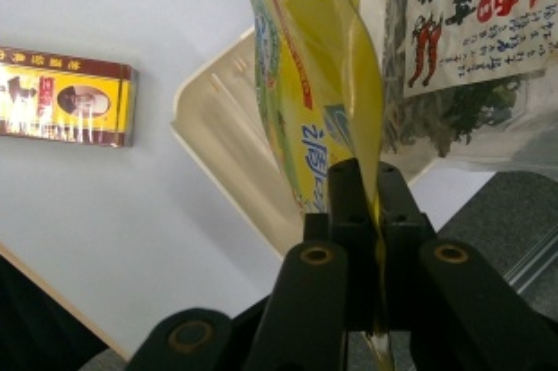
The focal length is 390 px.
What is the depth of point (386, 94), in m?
0.276
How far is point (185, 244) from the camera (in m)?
0.311
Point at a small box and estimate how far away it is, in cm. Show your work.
Location: (26, 94)
Endpoints: (34, 136), (43, 52)
Size in pixels = sqrt((43 - 34)**2 + (136 - 52)**2) = 84 px
Actual size ~ 5.7 cm
Distance from the camera = focal length * actual size / size in pixels = 390 * 5.7 / 84 = 26.5 cm
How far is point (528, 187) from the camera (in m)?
1.133
